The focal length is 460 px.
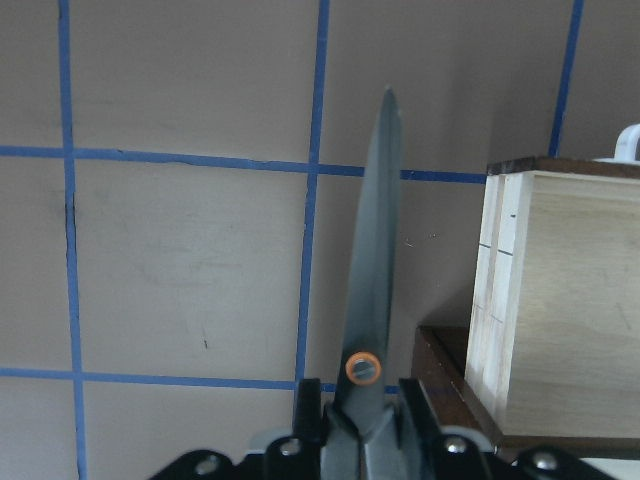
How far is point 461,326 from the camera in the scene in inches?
19.90

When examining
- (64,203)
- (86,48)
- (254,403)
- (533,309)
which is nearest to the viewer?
(533,309)

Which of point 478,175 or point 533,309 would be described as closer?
point 533,309

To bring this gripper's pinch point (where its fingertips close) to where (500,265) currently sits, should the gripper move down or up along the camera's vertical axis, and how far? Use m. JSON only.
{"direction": "up", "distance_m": 0.039}

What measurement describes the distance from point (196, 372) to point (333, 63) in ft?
1.17

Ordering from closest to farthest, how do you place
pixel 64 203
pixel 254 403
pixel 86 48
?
1. pixel 86 48
2. pixel 64 203
3. pixel 254 403

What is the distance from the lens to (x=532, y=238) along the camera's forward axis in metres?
0.37

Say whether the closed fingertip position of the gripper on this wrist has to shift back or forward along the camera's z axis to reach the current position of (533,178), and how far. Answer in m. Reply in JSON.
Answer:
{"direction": "forward", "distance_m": 0.171}

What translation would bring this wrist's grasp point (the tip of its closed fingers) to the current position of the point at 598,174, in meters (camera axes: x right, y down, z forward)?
(0.166, -0.100, 0.139)

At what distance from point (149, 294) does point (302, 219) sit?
0.18 m

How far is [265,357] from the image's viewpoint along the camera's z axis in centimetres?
50.7

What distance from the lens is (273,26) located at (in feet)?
1.44

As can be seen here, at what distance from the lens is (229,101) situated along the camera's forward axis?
452 mm

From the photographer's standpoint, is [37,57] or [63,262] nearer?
[37,57]

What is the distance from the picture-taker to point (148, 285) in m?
0.49

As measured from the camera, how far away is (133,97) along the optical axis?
44.9cm

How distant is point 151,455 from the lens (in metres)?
0.53

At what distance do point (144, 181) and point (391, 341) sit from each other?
309 mm

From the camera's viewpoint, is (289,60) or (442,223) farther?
(442,223)

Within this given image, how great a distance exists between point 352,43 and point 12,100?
33.4 cm

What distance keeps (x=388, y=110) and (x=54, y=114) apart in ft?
1.42

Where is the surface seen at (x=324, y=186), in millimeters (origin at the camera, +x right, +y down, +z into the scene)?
(0, -54, 471)

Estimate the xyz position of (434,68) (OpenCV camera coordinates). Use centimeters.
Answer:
(10.7, -16.6, 45.1)

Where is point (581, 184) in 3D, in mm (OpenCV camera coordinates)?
(194, -41, 348)

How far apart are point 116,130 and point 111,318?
197mm

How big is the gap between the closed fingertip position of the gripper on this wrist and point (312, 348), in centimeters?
35.2

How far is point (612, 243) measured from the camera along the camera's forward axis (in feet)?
1.22
